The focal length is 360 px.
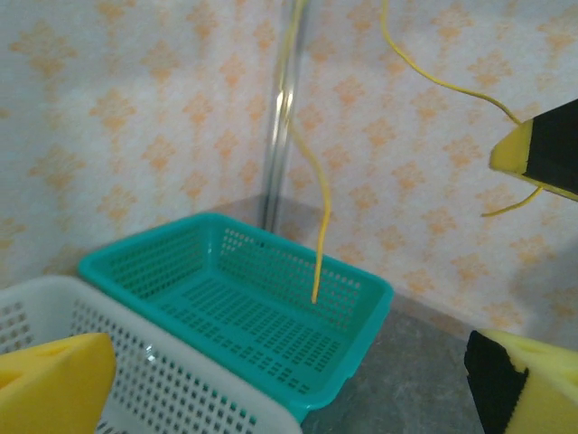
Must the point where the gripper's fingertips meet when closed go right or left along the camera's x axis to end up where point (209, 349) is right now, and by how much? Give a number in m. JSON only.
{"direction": "left", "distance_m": 0.073}

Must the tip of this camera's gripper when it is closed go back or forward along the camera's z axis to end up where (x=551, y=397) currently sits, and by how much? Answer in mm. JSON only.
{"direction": "back", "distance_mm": 29}

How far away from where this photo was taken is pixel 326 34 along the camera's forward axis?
636 millimetres

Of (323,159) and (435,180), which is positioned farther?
(323,159)

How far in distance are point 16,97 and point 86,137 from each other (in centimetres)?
8.0

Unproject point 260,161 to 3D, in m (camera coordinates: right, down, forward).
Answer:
(-0.050, -0.116, 0.734)

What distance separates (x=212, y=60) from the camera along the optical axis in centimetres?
54.1

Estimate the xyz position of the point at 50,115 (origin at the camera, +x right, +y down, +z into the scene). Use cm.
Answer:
(-25.2, -11.0, 37.9)

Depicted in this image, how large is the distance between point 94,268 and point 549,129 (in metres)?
0.475

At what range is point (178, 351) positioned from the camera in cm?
33.0

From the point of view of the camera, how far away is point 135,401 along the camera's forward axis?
0.357 meters

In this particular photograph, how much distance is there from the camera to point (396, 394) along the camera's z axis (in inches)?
17.83

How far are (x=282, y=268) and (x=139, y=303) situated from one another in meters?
0.245

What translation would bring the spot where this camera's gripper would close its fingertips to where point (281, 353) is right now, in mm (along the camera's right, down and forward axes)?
(-6, 151, 391)

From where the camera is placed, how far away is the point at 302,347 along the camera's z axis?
50.2cm

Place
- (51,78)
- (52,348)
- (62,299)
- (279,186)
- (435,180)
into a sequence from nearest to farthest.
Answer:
(52,348)
(51,78)
(62,299)
(435,180)
(279,186)

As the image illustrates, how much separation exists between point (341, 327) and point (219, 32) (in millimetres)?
482

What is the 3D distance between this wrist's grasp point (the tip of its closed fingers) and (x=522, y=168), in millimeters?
198

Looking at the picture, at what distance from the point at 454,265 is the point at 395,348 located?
19.4 centimetres

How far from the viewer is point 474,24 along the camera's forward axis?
1.692 feet

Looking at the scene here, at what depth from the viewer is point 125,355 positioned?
0.361 m

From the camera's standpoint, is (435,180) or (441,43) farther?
(435,180)

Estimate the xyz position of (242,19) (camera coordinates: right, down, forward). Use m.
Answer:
(-0.067, -0.316, 0.563)

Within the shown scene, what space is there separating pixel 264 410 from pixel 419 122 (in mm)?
500

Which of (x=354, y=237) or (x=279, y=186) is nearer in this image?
(x=354, y=237)

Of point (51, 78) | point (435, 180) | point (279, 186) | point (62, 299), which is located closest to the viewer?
point (51, 78)

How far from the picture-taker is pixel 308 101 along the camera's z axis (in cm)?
68.9
